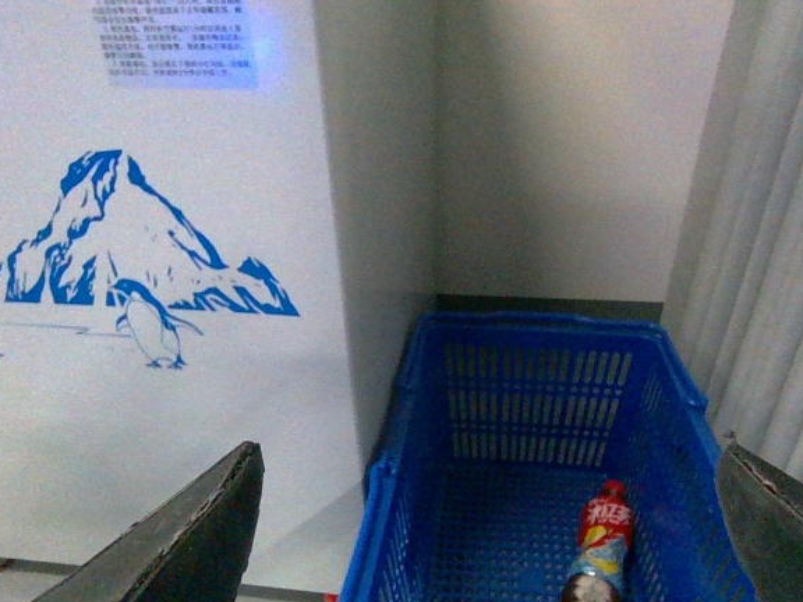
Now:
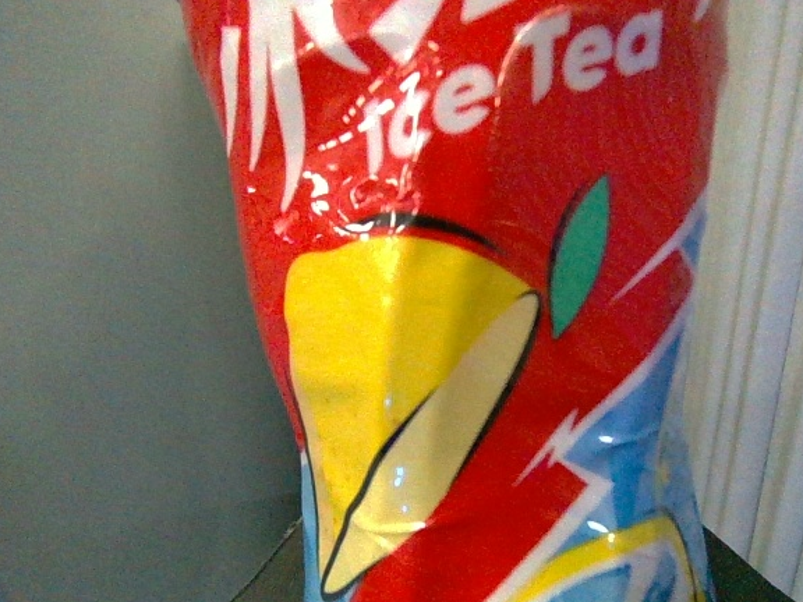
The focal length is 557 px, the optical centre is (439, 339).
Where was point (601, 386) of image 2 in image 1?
out of view
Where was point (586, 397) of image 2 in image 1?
out of view
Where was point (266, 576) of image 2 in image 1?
on the gripper
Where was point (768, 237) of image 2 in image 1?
out of view
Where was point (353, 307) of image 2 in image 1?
out of view
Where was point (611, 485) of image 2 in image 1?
moved
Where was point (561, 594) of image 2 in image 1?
out of view
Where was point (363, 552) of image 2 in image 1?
moved
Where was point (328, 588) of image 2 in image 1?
moved
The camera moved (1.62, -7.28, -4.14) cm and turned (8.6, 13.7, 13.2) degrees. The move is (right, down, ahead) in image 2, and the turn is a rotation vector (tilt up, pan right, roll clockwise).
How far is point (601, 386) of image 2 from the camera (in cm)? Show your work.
Same point in image 1: out of view, so can't triangulate
Depth by eye ≈ 6.5 cm
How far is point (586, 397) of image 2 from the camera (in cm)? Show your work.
Same point in image 1: out of view, so can't triangulate
Depth by eye ≈ 6.5 cm
